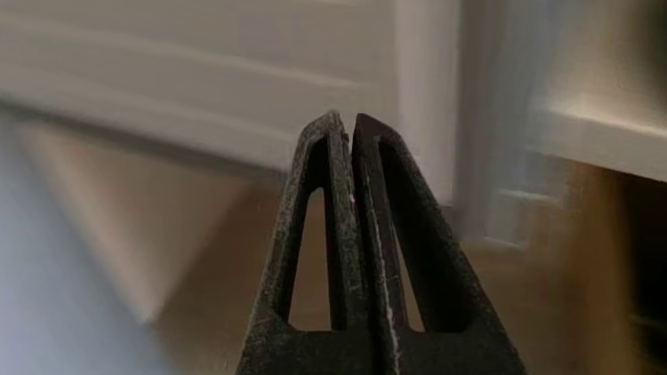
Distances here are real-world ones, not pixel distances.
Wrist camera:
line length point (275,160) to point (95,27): 15.3 cm.
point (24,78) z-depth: 51.6 cm.
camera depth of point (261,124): 43.8 cm.
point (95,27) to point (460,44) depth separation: 10.6 cm.
